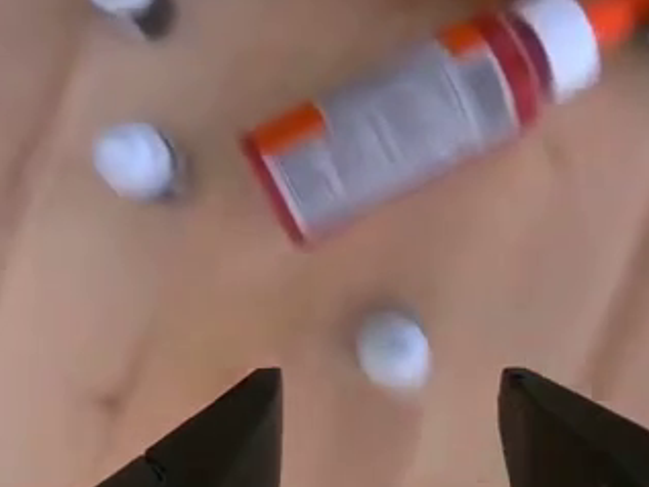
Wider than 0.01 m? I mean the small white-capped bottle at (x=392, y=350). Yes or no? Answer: yes
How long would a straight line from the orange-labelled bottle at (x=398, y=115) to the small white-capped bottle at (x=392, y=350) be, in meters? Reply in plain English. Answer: My estimate is 0.071 m.
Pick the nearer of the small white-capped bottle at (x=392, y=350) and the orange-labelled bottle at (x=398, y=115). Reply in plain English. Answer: That's the orange-labelled bottle.
